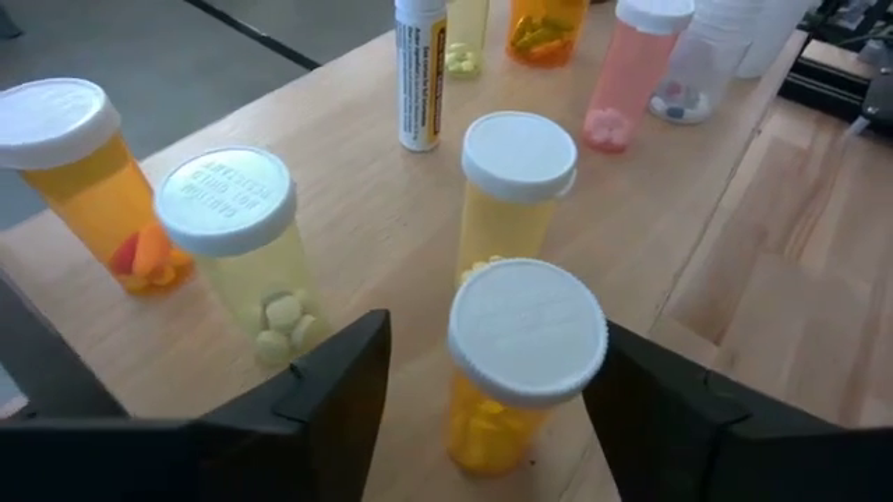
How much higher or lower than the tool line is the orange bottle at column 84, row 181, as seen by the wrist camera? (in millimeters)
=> up 34
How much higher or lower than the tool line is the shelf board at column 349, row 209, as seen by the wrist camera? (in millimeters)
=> up 12
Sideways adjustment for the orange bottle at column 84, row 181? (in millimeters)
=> left 102
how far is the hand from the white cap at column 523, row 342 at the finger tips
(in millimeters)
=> 36
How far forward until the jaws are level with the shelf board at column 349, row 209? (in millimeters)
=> 74
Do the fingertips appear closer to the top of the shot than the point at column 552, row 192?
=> no
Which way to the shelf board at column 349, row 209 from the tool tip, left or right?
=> left
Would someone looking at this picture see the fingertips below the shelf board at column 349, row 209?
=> yes
